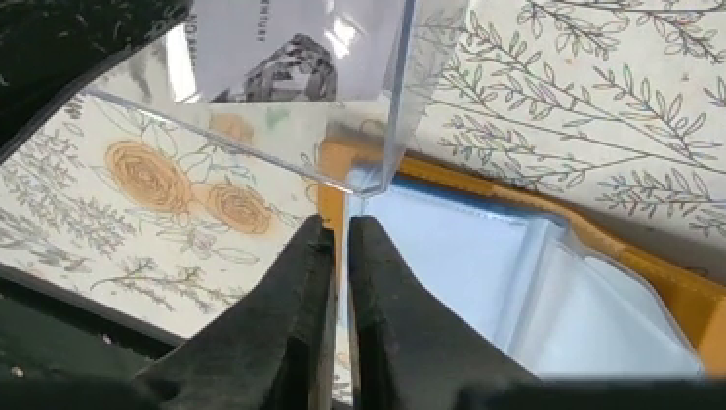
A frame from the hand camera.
1. What's the spatial distance between the spot at pixel (572,237) and the spot at pixel (379,301) in centimeters?
I'd say 17 cm.
2. Give me the direct distance from the spot at pixel (127,360) to the spot at pixel (685,303). (in centimeters)
I get 31 cm.
3. Relative to the camera, is the spot at pixel (127,360) nearer than the spot at pixel (572,237)? Return a boolean.
false
4. Say which is more distant from the camera: the spot at pixel (104,51) or the spot at pixel (442,250).
The spot at pixel (442,250), I'd say.
5. Tell me the distance from the viewpoint to the spot at pixel (192,36). (in centimeters)
Estimated at 19 cm.
6. Which one is farther, camera-wise: the spot at pixel (379,301) or the spot at pixel (685,303)?
That would be the spot at pixel (685,303).
